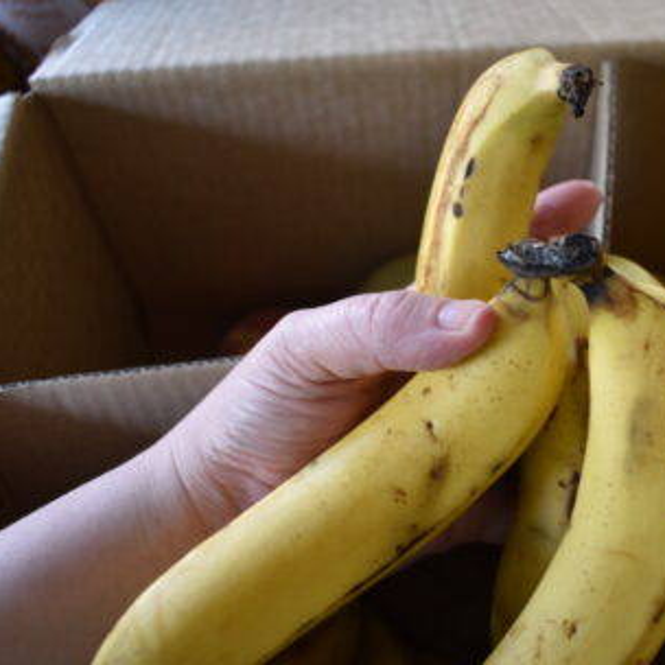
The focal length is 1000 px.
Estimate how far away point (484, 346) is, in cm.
32.1
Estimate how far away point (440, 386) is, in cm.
32.3
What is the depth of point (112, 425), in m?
0.432
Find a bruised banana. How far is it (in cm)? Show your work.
Location: (547, 482)
Endpoints: (495, 639), (626, 259)
Span in the image = √((626 - 495)² + (639 - 259)²) = 402 px
Physical span ≈ 14.5 cm
Depth = focal length × physical span / span in the image = 1000 × 14.5 / 402 = 36.1 cm
